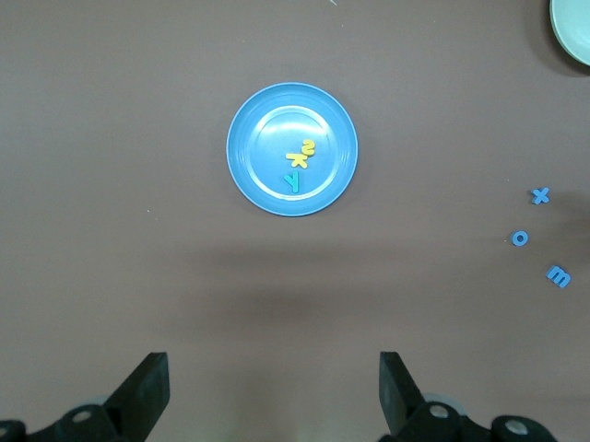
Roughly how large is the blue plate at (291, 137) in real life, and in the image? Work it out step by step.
Real span ≈ 19.8 cm
Edge pixels: (292, 83), (292, 215)
Span in the image = 215 − 83 = 132 px
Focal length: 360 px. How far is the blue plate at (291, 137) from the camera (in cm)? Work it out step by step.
Distance = focal length × real span / span in the image = 360 × 19.8 / 132 = 54.0 cm
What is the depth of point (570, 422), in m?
0.636
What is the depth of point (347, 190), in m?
0.571
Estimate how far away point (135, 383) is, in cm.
12.3
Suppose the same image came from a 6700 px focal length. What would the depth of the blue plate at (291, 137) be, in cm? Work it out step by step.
Distance = focal length × real span / span in the image = 6700 × 19.8 / 132 = 1005.0 cm
